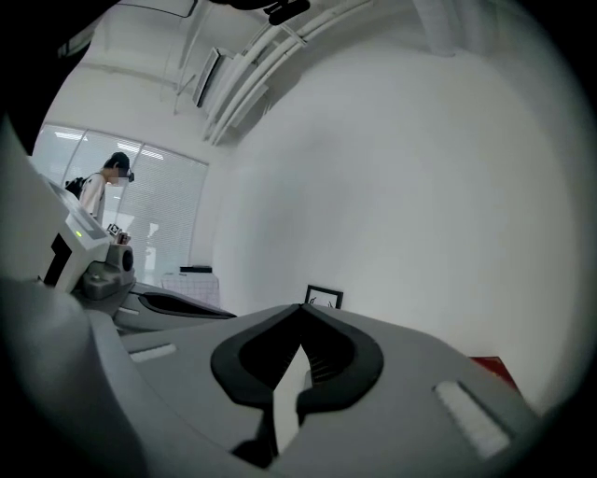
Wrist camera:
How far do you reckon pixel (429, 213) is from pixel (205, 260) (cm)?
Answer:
227.5 centimetres.
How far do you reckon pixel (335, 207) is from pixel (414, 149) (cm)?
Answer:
35.9 centimetres.
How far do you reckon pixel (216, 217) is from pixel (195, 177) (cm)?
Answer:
71.8 centimetres.
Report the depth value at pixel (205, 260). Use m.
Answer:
1.771 metres.
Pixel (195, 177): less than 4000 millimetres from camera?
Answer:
Yes.
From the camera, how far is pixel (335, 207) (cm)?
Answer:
55.0 centimetres.
